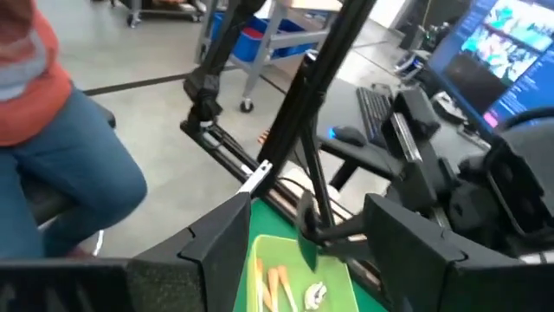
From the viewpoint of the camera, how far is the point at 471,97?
3.336 feet

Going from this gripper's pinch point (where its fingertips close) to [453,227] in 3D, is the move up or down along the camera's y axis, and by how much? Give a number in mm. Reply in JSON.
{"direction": "down", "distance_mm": 25}

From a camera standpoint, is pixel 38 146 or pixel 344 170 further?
pixel 344 170

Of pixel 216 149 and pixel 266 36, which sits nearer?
pixel 216 149

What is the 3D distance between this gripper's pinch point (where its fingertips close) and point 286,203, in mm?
574

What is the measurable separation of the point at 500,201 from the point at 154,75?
244.9cm

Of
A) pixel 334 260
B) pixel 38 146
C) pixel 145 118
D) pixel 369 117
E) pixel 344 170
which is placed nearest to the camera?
pixel 334 260

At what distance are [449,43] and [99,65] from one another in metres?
2.258

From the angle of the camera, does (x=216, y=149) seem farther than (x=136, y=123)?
No

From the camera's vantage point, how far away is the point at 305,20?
2.399 metres

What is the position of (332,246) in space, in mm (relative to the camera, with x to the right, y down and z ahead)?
(34, 58, 185)

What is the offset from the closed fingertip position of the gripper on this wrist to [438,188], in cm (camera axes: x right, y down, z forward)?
(9.1, 0.1, 7.0)

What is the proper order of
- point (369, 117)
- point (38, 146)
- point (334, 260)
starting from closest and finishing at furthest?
point (334, 260), point (38, 146), point (369, 117)

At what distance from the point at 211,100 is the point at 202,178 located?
1075 millimetres

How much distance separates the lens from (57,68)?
715mm

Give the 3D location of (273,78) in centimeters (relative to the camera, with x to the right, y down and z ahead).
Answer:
(-7.8, -80.2, 284.1)

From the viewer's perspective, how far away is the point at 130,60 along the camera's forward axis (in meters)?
2.258

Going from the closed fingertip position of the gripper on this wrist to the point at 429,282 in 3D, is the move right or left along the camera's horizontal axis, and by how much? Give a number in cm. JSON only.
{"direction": "right", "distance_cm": 2.5}

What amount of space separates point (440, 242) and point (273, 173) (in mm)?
561

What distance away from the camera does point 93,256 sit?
1.105m

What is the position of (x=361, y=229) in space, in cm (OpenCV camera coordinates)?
(5.4, 4.7, 18.7)

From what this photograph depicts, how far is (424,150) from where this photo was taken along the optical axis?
20.1 cm

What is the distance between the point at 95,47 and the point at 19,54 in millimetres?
1994

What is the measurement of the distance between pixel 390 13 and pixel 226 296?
5859mm

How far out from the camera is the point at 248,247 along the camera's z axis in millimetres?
552

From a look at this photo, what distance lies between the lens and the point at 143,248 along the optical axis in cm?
124.7

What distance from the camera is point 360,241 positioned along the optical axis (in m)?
0.180
